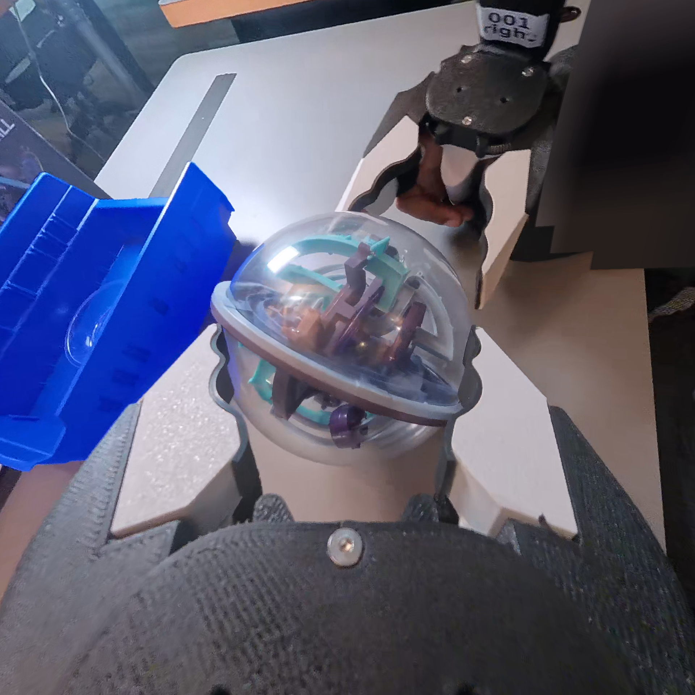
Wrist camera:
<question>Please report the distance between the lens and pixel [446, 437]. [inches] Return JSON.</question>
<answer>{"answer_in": 3.0}</answer>
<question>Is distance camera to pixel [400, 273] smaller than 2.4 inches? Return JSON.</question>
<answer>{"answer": false}</answer>
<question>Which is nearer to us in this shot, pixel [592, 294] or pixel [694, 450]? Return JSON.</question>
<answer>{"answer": "pixel [694, 450]"}</answer>
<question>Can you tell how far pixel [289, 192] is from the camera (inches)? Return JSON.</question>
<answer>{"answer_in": 15.0}</answer>
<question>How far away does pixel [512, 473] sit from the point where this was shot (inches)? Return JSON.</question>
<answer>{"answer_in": 2.6}</answer>
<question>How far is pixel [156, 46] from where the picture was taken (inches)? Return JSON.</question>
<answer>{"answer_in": 96.2}</answer>
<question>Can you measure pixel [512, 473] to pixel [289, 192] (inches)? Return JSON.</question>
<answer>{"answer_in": 16.0}</answer>
